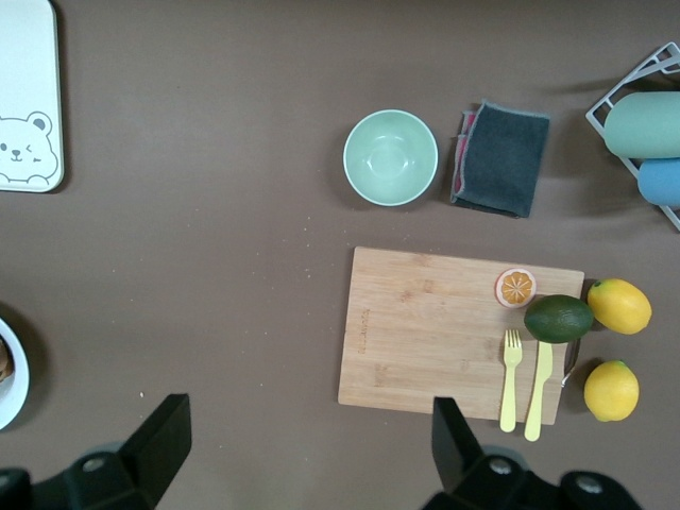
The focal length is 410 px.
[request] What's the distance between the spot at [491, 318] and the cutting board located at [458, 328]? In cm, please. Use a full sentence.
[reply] The 3D distance between the spot at [491, 318] and the cutting board located at [458, 328] comes to 5.0 cm.
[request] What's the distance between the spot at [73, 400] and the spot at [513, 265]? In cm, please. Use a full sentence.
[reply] The 3D distance between the spot at [73, 400] and the spot at [513, 265] comes to 70.0 cm.
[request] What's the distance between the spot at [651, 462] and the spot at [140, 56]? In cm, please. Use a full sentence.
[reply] The 3D distance between the spot at [651, 462] and the spot at [140, 56] comes to 97.0 cm.
